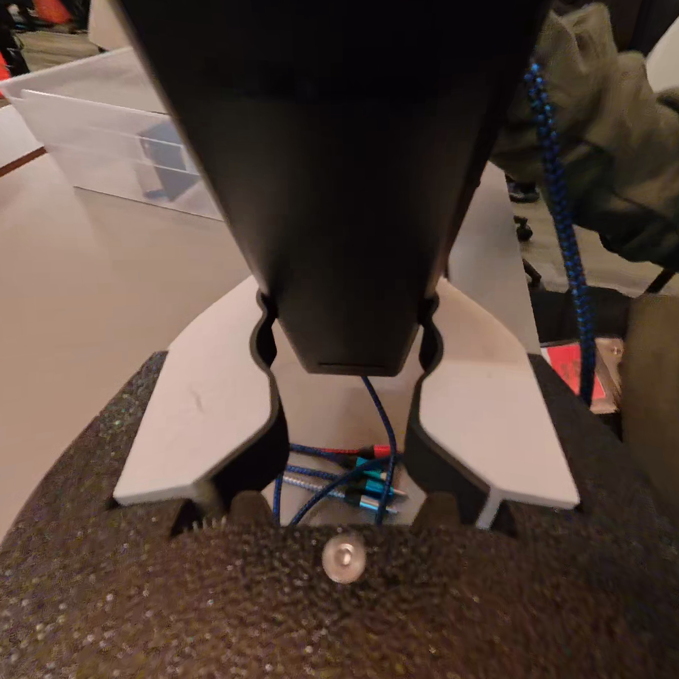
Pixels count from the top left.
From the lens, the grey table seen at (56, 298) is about 29 cm away.
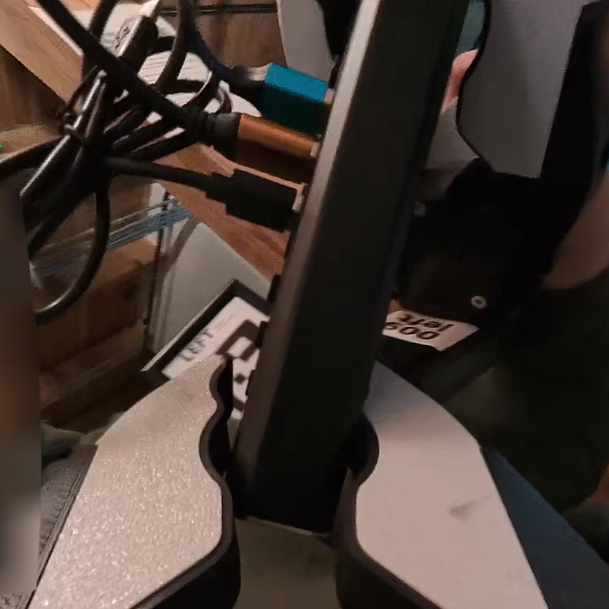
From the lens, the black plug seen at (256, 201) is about 11 cm away.
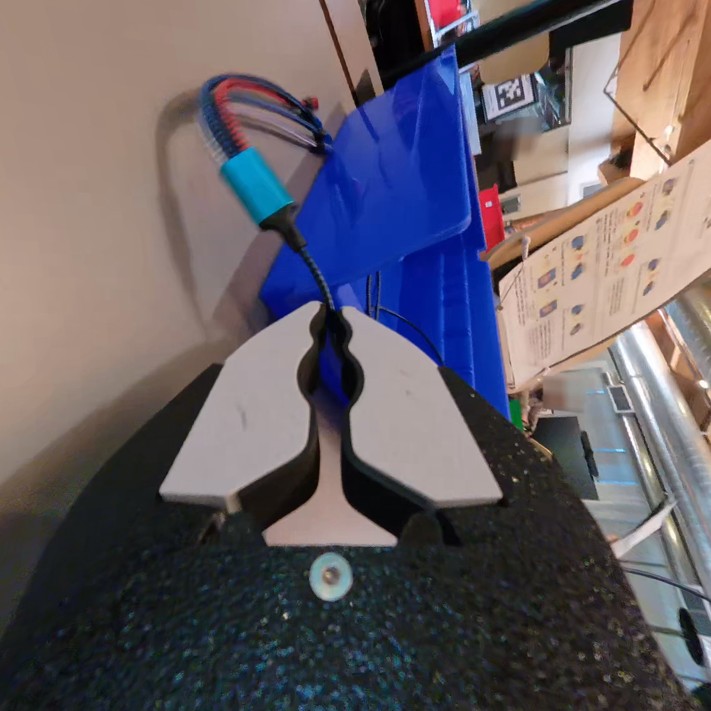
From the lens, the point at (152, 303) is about 12 cm away.
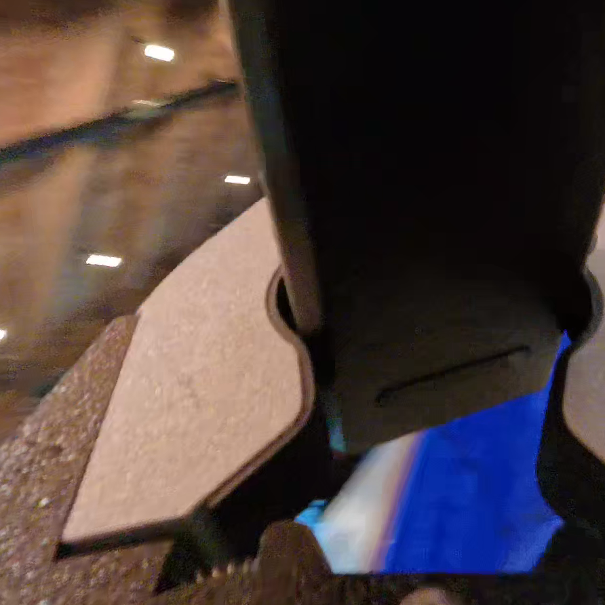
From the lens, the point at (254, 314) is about 9 cm away.
